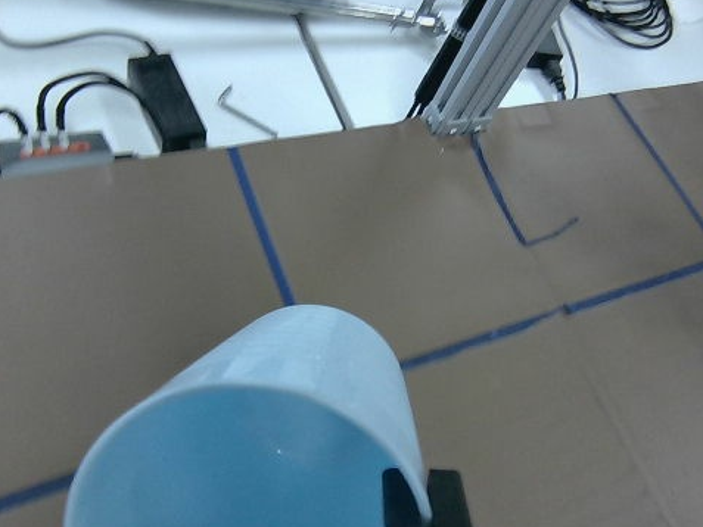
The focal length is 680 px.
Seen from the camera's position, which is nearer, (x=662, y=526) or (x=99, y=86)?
(x=662, y=526)

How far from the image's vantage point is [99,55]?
0.817m

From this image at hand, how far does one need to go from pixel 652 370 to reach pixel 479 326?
0.176 metres

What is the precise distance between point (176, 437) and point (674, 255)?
70.5cm

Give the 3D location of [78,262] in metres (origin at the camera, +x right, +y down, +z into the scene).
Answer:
(-0.224, -0.001, 0.572)

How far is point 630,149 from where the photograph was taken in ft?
2.825

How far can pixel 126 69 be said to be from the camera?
0.806m

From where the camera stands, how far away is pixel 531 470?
1.784 feet

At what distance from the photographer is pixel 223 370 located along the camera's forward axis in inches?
6.04

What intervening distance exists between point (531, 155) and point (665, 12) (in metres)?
0.699

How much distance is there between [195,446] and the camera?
0.623 ft

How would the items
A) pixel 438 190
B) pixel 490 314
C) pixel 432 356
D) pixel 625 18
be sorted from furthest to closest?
pixel 625 18 → pixel 438 190 → pixel 490 314 → pixel 432 356

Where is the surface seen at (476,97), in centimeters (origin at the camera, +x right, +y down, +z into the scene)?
(11.6, -15.4, 62.8)

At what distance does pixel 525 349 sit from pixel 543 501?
0.141m

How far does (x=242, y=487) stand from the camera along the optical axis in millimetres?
197

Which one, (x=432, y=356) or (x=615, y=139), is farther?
(x=615, y=139)

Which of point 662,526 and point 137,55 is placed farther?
point 137,55

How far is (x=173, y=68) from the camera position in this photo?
777mm

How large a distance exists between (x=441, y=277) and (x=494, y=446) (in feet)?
0.561

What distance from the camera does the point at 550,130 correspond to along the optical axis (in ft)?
2.769

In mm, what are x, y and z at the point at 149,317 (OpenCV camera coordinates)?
(-162, 43, 555)

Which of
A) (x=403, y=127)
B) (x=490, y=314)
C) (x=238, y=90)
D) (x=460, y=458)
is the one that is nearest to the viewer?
(x=460, y=458)

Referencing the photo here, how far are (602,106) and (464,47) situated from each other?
0.403 meters
